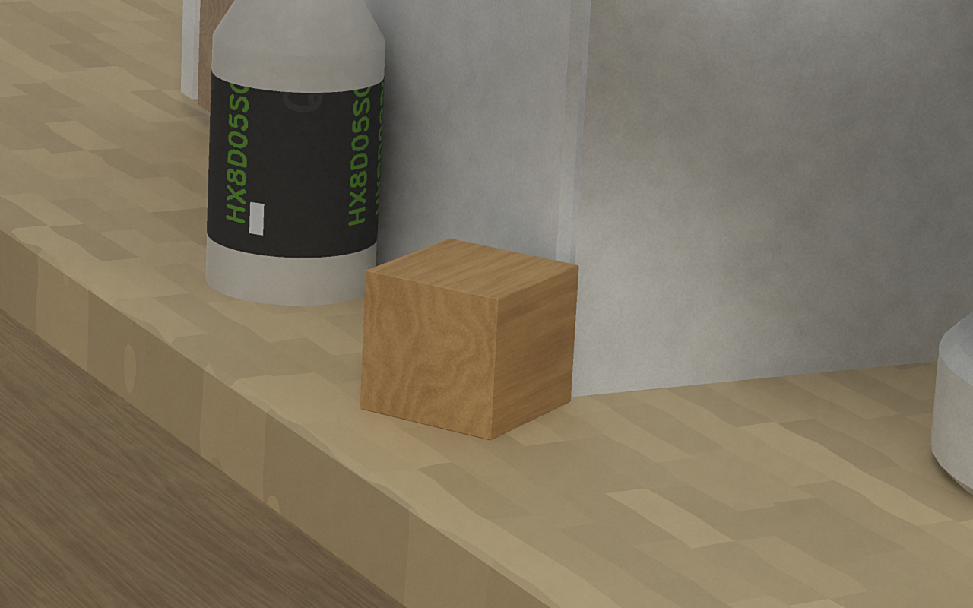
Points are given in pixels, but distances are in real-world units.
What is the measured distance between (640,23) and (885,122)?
0.288 ft

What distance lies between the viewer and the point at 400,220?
3.507 feet

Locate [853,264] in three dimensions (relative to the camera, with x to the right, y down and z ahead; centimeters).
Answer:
(10.6, -1.1, 101.3)

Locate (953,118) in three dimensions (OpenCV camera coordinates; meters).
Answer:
(0.135, -0.054, 1.013)

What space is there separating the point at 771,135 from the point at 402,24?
13.1cm

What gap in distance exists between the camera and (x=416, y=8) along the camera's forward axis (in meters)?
1.047

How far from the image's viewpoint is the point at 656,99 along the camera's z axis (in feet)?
3.180

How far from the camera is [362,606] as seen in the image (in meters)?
2.701

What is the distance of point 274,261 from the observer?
1053 millimetres

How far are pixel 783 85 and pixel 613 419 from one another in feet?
0.350

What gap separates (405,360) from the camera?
37.49 inches

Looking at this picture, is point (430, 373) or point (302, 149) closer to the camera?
point (430, 373)

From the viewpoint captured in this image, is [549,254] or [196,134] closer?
[549,254]

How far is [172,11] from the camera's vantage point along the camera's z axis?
1459 millimetres

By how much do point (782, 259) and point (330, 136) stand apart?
0.143 meters

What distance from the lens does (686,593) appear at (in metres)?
0.841

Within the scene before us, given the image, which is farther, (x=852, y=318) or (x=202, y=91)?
(x=202, y=91)
